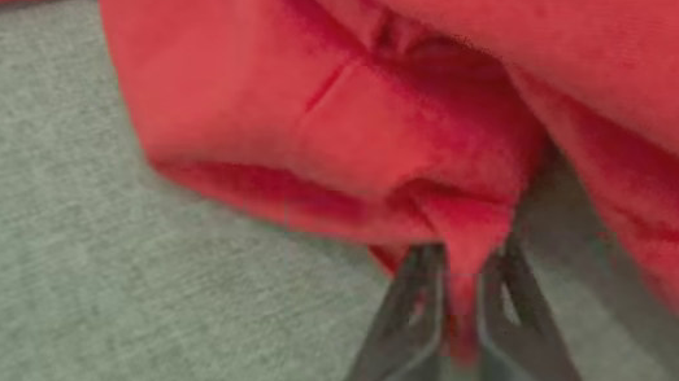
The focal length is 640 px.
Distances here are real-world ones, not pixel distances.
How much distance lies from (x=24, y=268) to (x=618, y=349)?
97mm

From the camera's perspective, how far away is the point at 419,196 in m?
0.10

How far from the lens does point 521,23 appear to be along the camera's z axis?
0.272 feet

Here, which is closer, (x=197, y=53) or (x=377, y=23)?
(x=377, y=23)

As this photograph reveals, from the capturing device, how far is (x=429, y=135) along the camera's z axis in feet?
0.32

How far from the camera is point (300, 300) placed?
0.10 m

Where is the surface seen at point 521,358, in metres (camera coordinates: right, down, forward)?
(0.022, 0.021, 0.075)

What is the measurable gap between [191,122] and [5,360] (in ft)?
0.15

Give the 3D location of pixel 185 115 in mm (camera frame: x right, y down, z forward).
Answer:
(-25, -12, 112)

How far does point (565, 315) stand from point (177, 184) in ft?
0.23

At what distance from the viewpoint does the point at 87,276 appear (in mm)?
106

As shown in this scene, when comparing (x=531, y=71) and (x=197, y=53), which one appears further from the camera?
(x=197, y=53)

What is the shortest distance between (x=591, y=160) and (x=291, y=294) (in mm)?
52

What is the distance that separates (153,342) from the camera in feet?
0.33

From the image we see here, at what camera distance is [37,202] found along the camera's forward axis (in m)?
0.12

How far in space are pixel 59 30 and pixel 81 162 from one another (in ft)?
0.13

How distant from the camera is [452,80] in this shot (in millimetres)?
101

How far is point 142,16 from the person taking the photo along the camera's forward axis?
13.0 centimetres

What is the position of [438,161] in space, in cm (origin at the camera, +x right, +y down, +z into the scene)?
(1.5, -0.5, 9.7)
